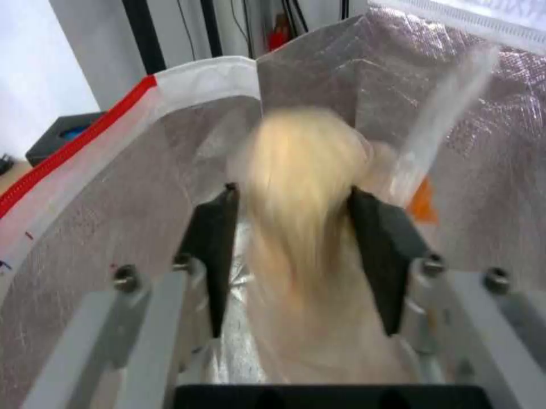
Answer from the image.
Estimate the distance between the camera and pixel [81, 101]. I need it in centimetres. Number only.
66.3
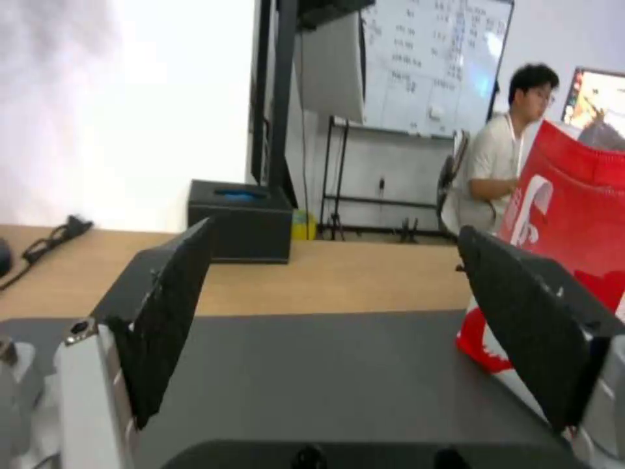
Estimate the distance between the camera and pixel [504, 130]. I need it in centimetres. Number only.
209.9
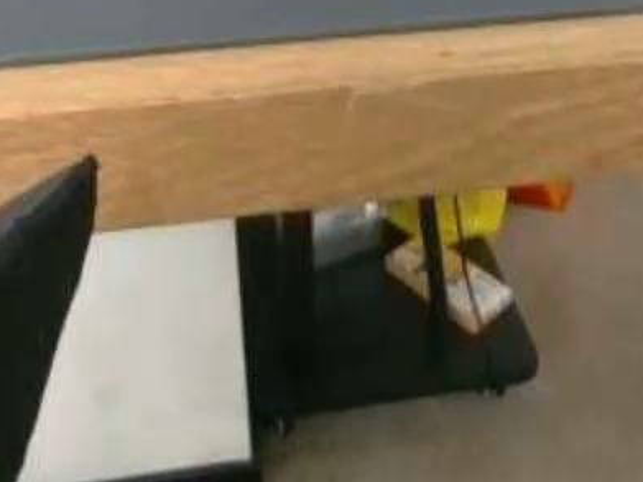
Estimate the distance between the camera and pixel [193, 55]. I need it in centimetres. Number only.
19.0
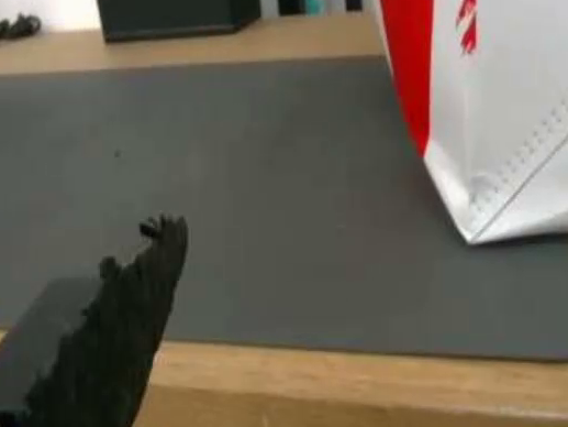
Estimate the distance between the camera and pixel [40, 196]. I need it in centimetres. Number only.
38.4
